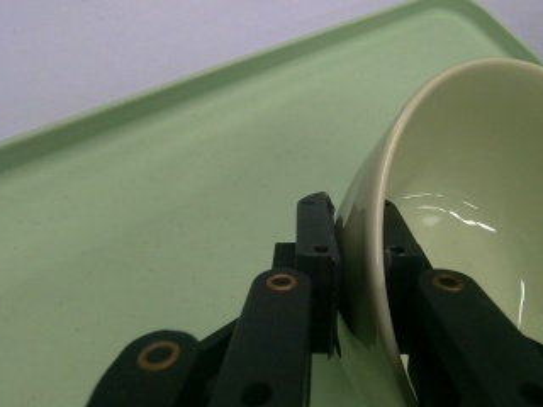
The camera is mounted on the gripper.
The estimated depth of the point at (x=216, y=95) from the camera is 7.1 inches.
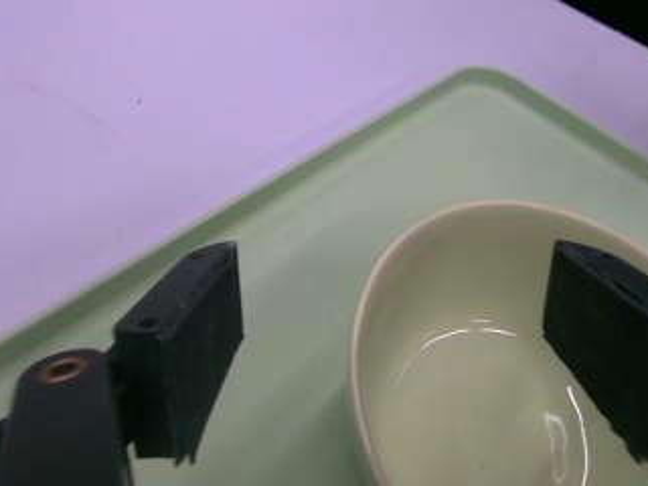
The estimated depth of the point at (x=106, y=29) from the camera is 11.1 inches.
